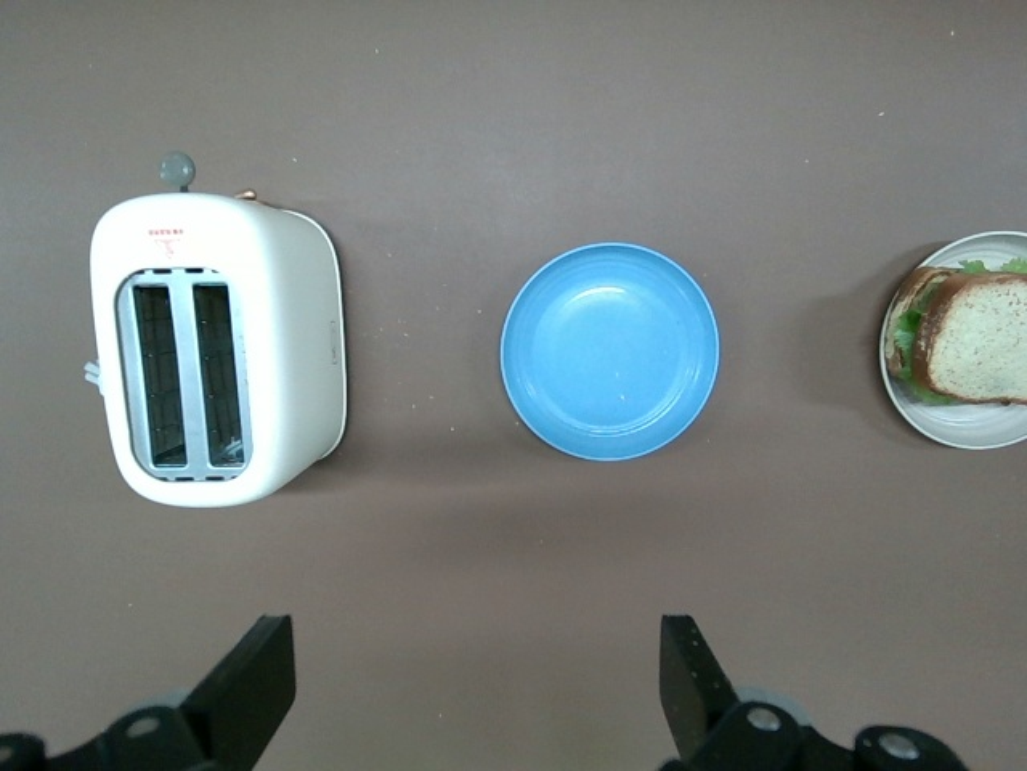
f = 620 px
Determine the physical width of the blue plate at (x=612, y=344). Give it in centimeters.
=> 19.8
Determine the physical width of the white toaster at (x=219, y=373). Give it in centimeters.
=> 18.6
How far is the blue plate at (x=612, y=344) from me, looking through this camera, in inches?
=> 22.9
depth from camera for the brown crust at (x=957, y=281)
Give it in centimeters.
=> 50.0
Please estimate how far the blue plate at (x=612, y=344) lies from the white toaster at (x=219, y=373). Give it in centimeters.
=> 33.4
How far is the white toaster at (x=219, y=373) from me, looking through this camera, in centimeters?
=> 45.6
